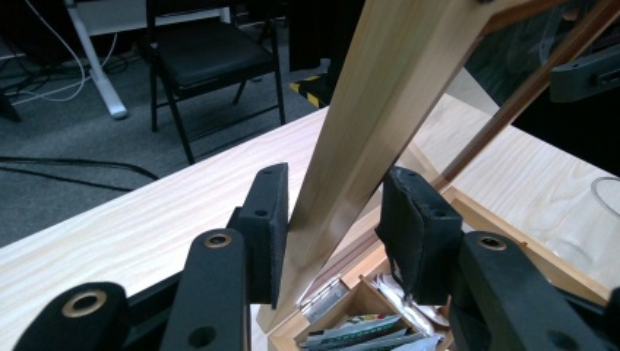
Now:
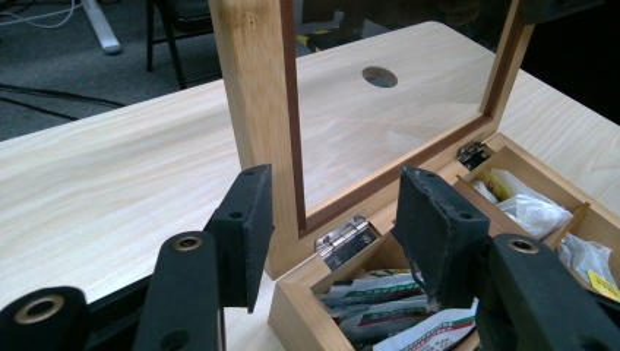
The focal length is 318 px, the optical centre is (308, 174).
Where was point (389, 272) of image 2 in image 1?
[361, 318]
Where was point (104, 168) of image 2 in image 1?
[125, 245]
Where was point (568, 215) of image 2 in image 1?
hidden
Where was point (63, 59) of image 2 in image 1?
[75, 128]
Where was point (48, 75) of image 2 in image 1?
[62, 144]
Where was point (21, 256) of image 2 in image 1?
hidden
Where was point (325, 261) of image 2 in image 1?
[305, 315]
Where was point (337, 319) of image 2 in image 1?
out of view
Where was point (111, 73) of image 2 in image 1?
[119, 137]
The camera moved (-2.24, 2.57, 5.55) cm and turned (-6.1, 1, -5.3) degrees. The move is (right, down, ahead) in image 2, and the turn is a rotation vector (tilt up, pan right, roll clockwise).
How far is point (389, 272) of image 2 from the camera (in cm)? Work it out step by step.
Match in image 1: (361, 318)
Lens distortion: small
With the camera's turn undone = (361, 318) rotated by (6.1, -1, 5.3) degrees = (342, 282)
Shift in x = 342 − 389 = -47 px
Pixels from centre = 342 − 308 = 34 px
Depth = (focal length × move right − pixels from centre × move ahead) ÷ shift = (318 × (-2.24) − 34 × 5.55) ÷ (-47) = (-712.32 − 188.7) ÷ (-47) = -901.02 ÷ (-47) = 19.2 cm
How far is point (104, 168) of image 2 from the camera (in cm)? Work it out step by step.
Match in image 1: (125, 245)
Lens distortion: small
With the camera's turn undone = (125, 245) rotated by (6.1, -1, 5.3) degrees = (116, 194)
Shift in y = 194 − 168 = 26 px
Pixels from centre = 194 − 174 = 20 px
Depth = (focal length × move down − pixels from centre × move ahead) ÷ shift = (318 × 2.57 − 20 × 5.55) ÷ 26 = (817.26 − 111) ÷ 26 = 706.26 ÷ 26 = 27.2 cm
